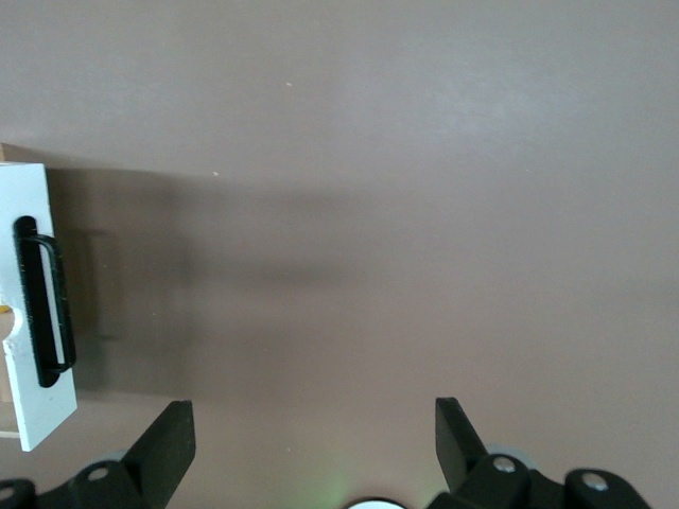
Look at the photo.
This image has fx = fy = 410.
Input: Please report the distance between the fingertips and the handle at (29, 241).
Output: 0.435 m
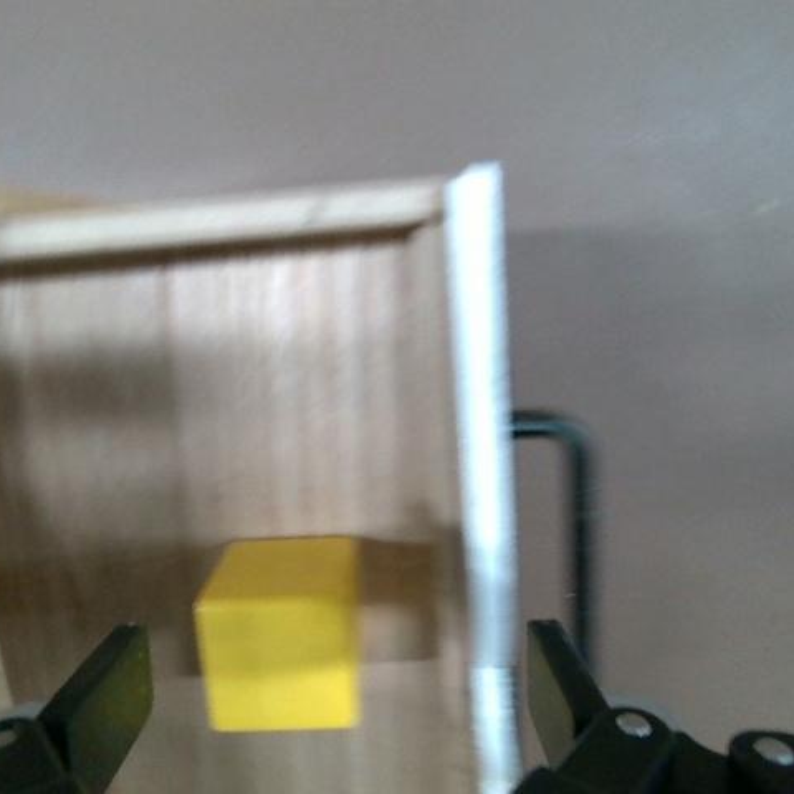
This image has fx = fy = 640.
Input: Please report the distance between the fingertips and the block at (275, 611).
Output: 0.031 m
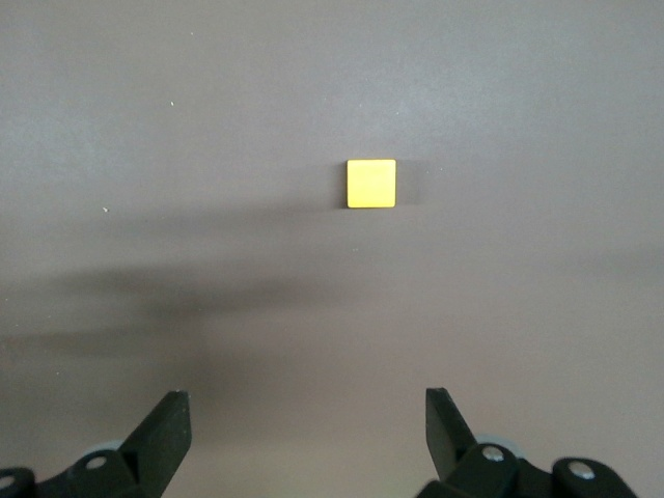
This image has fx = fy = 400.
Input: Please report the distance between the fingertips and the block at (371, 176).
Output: 0.311 m
